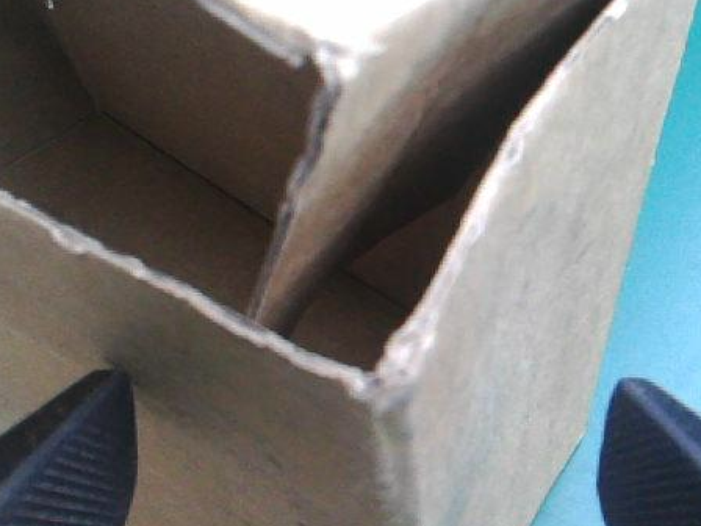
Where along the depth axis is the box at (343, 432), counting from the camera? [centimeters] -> 9.0 cm, roughly.
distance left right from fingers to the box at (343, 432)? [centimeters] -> Estimate: 0.3 cm left.
